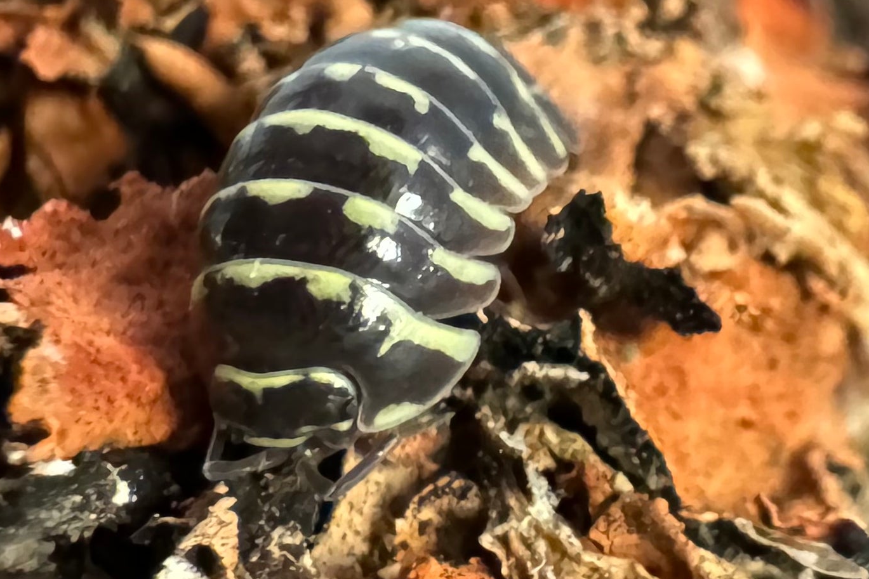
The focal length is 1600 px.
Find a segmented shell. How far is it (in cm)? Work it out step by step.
Position in the image: (369, 231)
Edges: (217, 472), (474, 33)
Apparent span = √((474 − 217)² + (472 − 33)²) = 509 px
Real span ≈ 1.1 cm
Distance = focal length × real span ÷ apparent span = 1600 × 1.1 ÷ 509 = 3.5 cm
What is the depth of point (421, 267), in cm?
3.5
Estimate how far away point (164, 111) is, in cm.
4.0
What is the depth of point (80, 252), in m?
0.04
